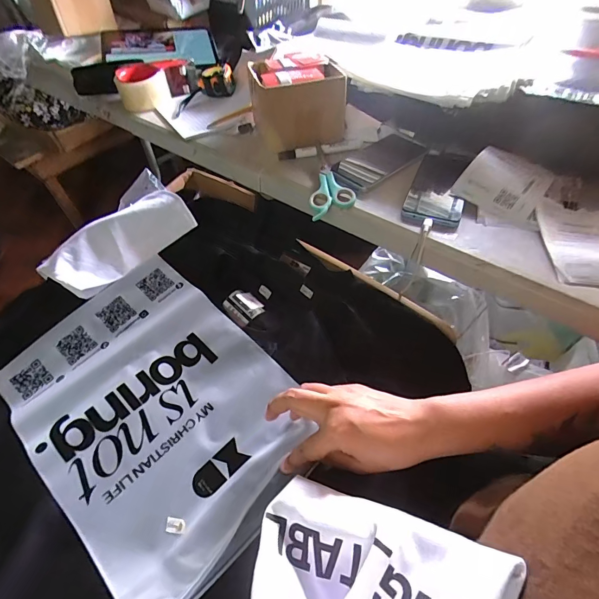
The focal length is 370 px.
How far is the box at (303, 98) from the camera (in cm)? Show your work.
Edges: (251, 103), (346, 103)
Physical span ≈ 16.5 cm
Span in pixels = 346 - 251 = 95 px
Depth = focal length * physical span / span in pixels = 370 * 16.5 / 95 = 64.3 cm
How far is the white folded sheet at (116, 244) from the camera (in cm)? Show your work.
Edges: (58, 283), (181, 198)
Physical span ≈ 20.6 cm
Span in pixels = sqrt((181 - 58)^2 + (283 - 198)^2) = 150 px
Depth = focal length * physical span / span in pixels = 370 * 20.6 / 150 = 50.8 cm
